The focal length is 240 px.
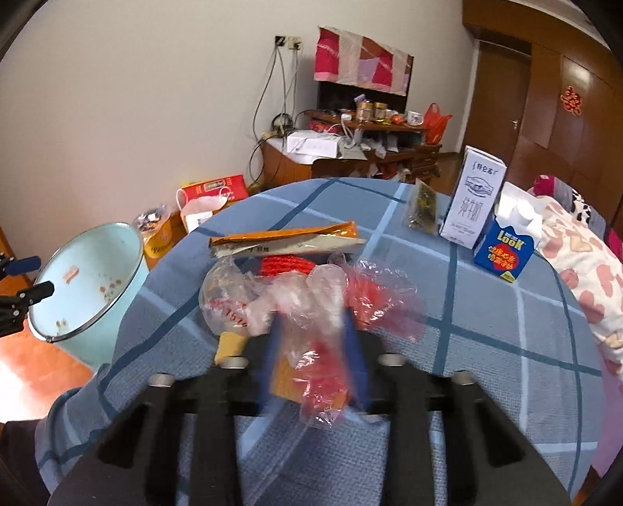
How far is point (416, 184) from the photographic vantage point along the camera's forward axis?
1.242ft

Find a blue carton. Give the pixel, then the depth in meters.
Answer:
[506,249], 0.236 meters

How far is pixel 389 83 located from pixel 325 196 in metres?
1.659

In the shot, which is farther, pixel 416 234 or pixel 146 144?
pixel 146 144

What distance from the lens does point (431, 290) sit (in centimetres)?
23.3

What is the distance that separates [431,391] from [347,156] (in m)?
1.181

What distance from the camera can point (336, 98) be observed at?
1.303 m

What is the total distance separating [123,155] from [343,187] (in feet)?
3.958

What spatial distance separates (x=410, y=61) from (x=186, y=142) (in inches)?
69.00

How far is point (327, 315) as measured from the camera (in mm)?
118

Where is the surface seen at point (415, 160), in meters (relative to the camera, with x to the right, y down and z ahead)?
(0.808, -0.718, 1.684)

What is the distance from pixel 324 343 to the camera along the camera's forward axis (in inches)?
4.54

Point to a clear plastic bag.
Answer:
[308, 309]

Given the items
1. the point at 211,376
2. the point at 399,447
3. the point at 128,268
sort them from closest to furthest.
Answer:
the point at 399,447 → the point at 211,376 → the point at 128,268

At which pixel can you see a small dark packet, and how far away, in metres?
[423,212], 0.328 metres

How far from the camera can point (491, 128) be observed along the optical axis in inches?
98.15

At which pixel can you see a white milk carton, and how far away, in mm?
(473, 198), 256 mm

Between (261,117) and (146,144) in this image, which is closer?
(146,144)

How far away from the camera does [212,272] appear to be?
0.167m

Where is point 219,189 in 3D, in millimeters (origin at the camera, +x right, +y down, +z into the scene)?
(-464, -325, 1150)

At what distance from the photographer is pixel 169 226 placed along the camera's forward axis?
1.066 meters

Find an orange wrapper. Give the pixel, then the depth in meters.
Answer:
[284,239], 0.222 meters

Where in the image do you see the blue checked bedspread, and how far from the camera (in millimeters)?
[490, 352], 172 millimeters
